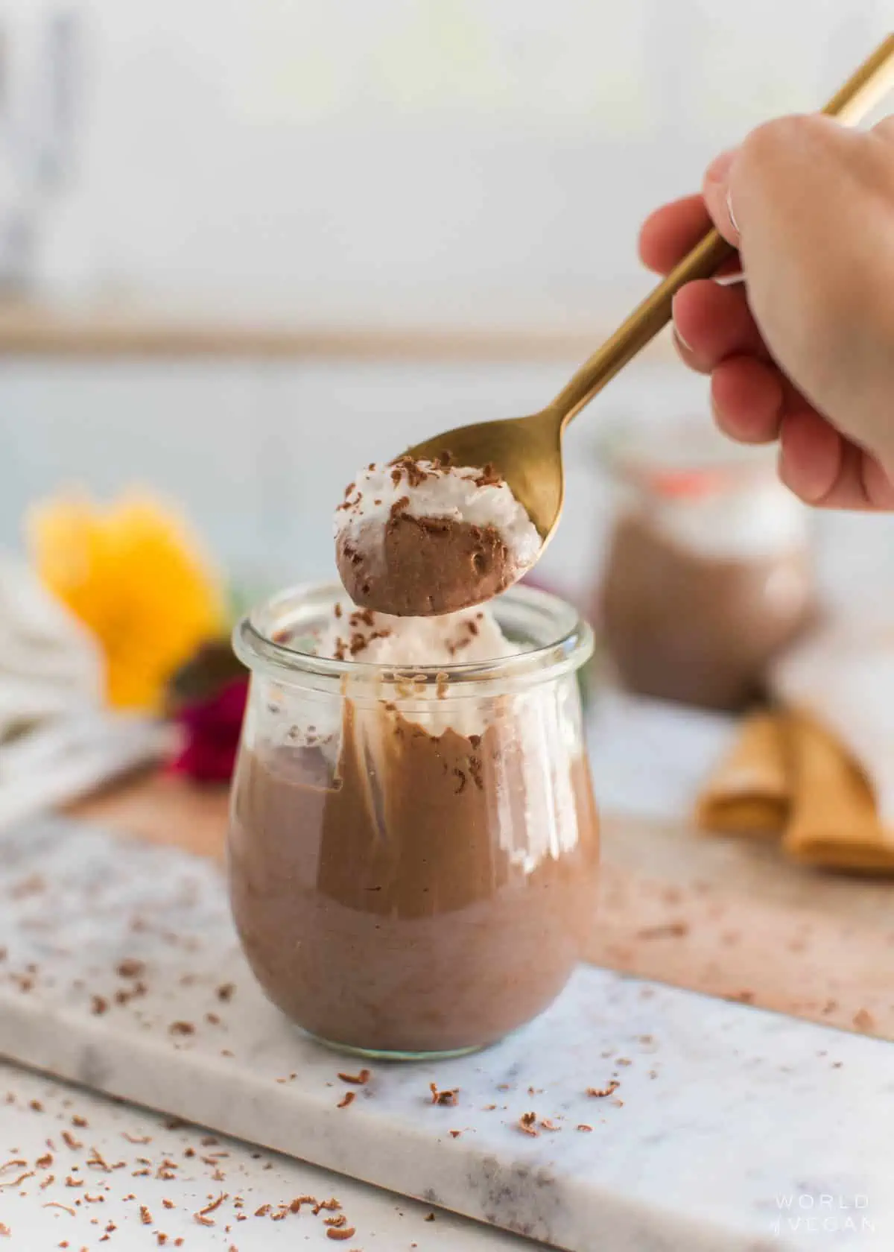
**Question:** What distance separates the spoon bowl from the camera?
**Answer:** 383mm, roughly.

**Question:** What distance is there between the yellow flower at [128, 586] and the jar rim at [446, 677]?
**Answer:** I'd say 300mm.

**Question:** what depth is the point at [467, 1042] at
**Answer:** Looks like 386mm.

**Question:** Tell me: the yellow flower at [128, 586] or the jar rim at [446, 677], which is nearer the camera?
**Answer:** The jar rim, I think.

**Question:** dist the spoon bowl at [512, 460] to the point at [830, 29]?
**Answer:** Just about 499mm.

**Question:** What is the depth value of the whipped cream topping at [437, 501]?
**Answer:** Roughly 369mm.

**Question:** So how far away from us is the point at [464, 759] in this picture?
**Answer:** It's 369mm away.

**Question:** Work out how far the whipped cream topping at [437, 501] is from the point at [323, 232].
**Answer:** It comes to 552mm.

